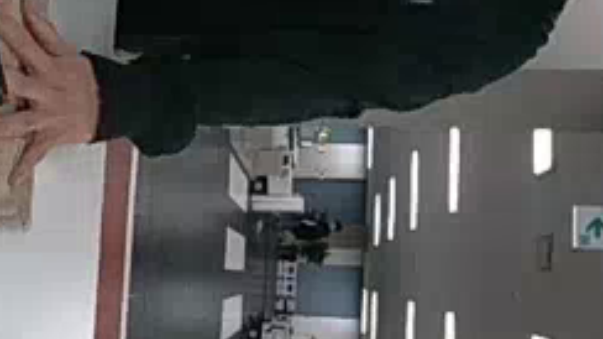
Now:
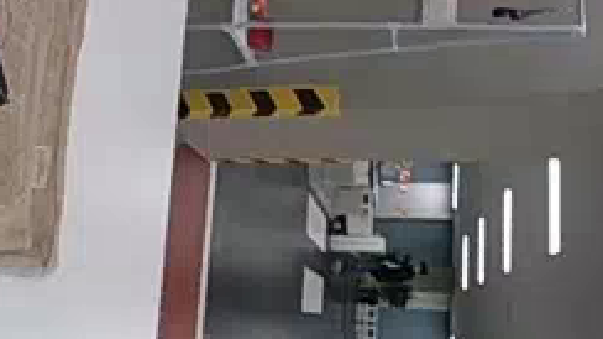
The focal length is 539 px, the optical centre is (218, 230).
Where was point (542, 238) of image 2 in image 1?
[443, 198]
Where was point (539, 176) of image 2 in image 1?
[442, 141]
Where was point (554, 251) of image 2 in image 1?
[453, 209]
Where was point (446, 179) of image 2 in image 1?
[361, 140]
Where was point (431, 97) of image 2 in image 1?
hidden
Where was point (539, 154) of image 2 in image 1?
[443, 121]
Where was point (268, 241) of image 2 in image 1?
[191, 202]
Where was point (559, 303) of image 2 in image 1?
[456, 256]
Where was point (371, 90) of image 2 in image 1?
hidden
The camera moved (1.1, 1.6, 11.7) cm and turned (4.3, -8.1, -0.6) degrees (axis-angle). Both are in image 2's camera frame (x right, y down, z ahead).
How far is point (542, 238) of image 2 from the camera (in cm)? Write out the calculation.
In image 1: (443, 198)
Lens distortion: small
With the camera's turn undone = (443, 198) rotated by (-4.3, 8.1, 0.6) degrees = (538, 241)
Disparity in x = 538 - 542 = -4 px, too small to triangulate
Depth ≈ 619.5 cm
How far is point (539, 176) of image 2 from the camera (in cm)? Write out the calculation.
In image 1: (442, 141)
Lens distortion: small
With the camera's turn undone = (442, 141) rotated by (-4.3, 8.1, 0.6) degrees = (536, 180)
Disparity in y = 180 - 176 = 4 px, too small to triangulate
Depth ≈ 644.7 cm
